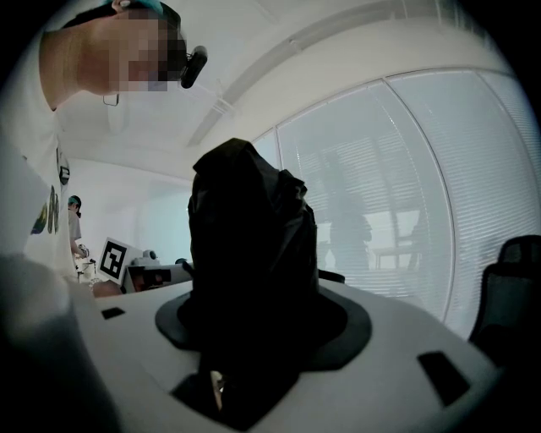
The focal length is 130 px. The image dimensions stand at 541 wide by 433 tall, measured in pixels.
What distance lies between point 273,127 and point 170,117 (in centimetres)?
199.8

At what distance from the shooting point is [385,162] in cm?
62.5

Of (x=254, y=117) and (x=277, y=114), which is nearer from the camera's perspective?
(x=277, y=114)

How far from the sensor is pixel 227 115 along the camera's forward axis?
1.951 metres

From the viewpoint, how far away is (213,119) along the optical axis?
6.554 feet

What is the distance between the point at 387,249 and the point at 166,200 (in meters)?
3.251

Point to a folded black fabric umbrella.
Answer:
(249, 228)

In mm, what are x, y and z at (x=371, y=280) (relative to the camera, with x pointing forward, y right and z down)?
(629, 635, 409)

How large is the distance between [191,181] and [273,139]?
6.997 ft

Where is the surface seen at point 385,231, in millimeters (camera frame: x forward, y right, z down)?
(618, 693, 96)

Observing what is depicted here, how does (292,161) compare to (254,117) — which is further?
(254,117)

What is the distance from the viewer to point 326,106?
0.882m

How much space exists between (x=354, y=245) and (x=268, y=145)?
1.245 meters

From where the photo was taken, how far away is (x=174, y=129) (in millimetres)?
1871

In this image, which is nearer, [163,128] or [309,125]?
[309,125]

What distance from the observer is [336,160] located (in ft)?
2.760

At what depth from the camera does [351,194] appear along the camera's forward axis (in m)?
0.768

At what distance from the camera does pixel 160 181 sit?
6.971ft
